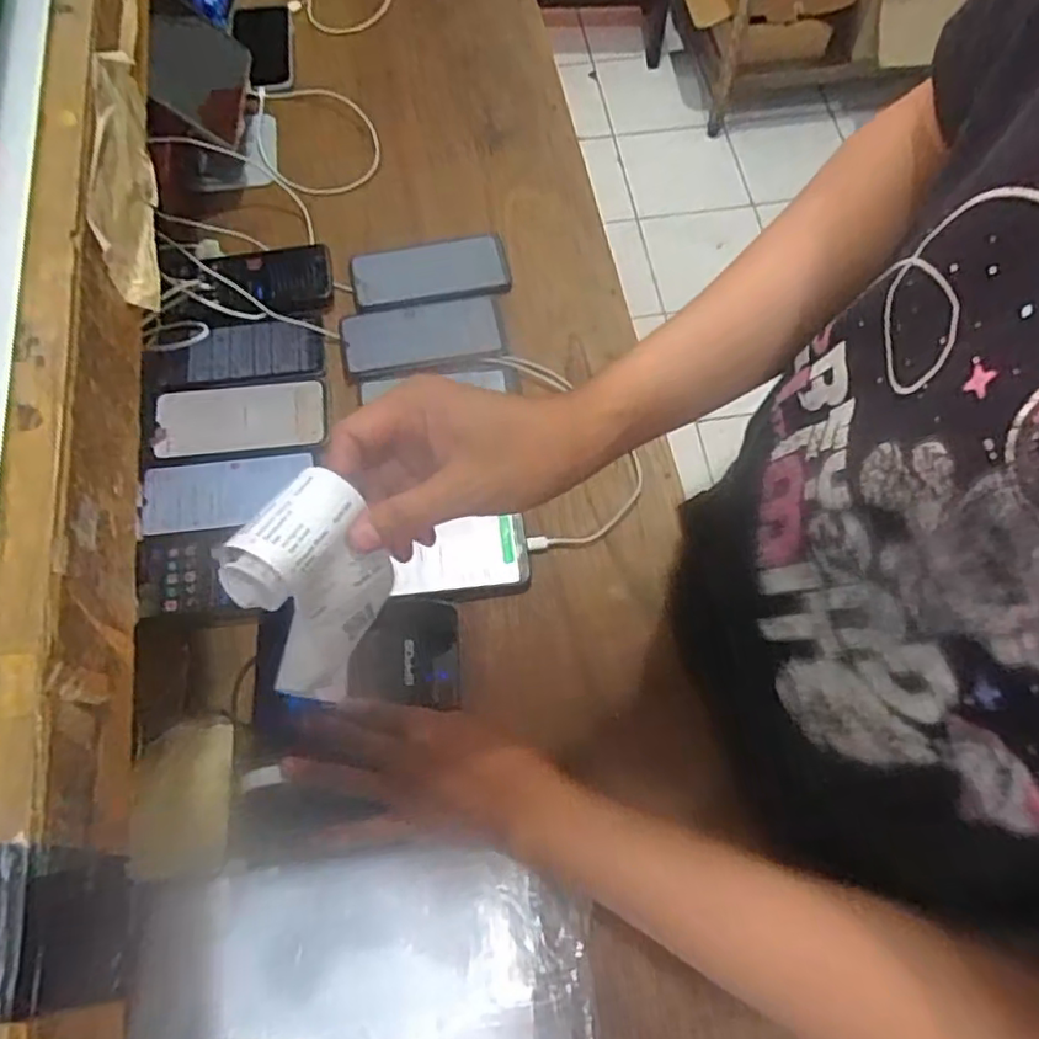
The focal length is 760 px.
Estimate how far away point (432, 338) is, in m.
0.79
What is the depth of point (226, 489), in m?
0.71
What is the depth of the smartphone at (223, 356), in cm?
76.9
